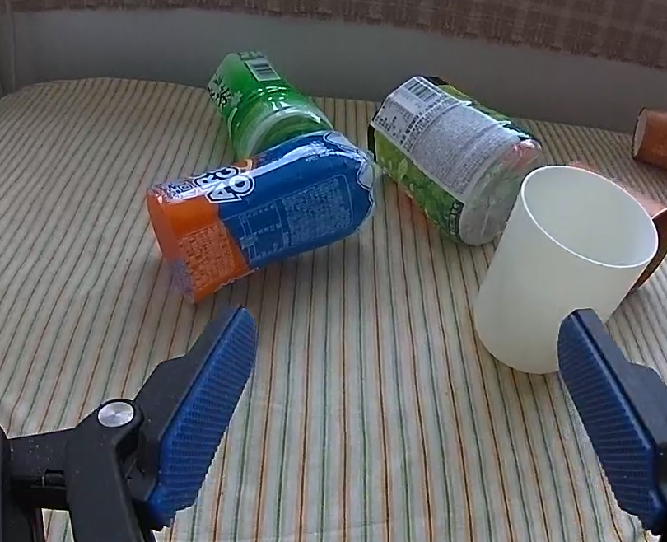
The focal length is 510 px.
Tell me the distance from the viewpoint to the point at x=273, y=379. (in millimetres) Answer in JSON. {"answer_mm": 259}
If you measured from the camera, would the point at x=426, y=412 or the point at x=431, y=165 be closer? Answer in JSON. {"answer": "point at x=426, y=412"}
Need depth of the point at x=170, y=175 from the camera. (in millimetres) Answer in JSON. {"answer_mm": 356}
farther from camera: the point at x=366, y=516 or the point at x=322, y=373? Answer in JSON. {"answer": "point at x=322, y=373"}
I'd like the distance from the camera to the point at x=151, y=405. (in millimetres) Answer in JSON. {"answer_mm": 81}
